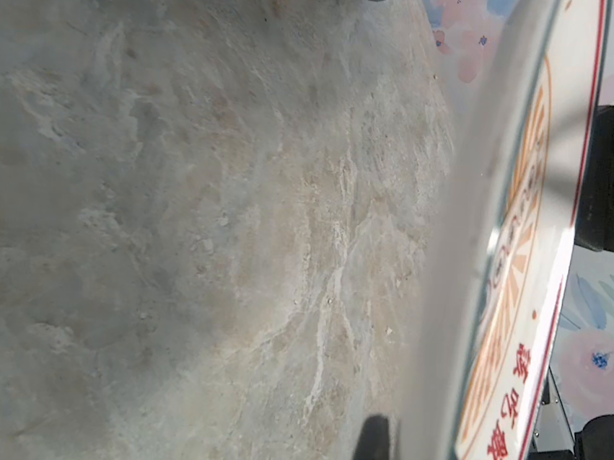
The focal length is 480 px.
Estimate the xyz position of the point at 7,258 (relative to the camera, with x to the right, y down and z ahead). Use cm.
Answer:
(-9.3, 0.6, 18.4)

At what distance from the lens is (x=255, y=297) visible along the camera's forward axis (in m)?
0.268

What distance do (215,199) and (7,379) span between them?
0.108 m

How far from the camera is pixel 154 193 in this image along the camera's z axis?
9.15 inches

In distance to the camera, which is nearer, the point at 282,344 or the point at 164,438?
the point at 164,438

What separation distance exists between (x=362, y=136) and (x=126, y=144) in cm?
21.6

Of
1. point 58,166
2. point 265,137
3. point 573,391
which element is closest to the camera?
point 58,166

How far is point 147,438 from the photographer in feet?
0.687

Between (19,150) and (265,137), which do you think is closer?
(19,150)

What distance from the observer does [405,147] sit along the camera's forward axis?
1.543 ft

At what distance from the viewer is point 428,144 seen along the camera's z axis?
0.525 metres

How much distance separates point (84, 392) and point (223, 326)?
65 mm

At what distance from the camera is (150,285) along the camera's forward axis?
0.223 m

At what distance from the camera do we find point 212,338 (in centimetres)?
24.2

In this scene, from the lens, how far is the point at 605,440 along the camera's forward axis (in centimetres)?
41.4

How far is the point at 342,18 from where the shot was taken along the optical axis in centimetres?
41.8

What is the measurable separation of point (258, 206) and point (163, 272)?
70 mm

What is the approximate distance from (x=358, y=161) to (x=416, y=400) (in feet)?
1.061

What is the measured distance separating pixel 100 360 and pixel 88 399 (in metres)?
0.012

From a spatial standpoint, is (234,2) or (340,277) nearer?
(234,2)

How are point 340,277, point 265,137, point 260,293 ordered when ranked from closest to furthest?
point 260,293 → point 265,137 → point 340,277

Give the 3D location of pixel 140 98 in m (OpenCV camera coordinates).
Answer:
(-0.072, -0.057, 0.236)

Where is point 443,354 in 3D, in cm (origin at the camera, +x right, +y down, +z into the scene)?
(2.0, 1.7, 7.1)
